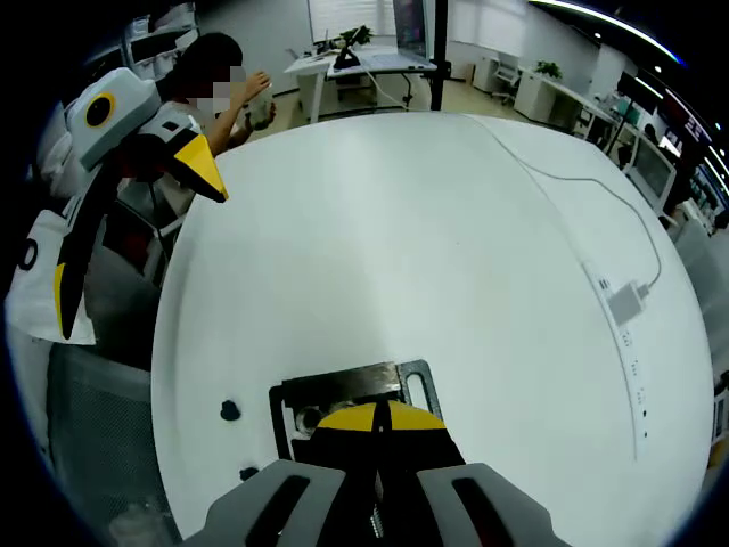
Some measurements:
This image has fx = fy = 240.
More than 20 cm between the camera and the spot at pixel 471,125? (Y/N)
Y
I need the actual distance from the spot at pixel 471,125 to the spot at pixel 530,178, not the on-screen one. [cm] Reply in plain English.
Just about 19.7 cm.
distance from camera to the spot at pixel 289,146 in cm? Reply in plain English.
The depth is 37.5 cm.
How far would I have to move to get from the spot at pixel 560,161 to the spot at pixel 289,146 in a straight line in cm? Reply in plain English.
I get 58.1 cm.
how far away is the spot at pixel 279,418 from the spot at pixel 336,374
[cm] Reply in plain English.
approx 7.7 cm
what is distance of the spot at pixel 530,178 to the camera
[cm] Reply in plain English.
I'd say 32.0 cm.
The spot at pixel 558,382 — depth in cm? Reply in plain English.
Somewhere near 17.5 cm.
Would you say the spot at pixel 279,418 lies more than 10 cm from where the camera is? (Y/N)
Y
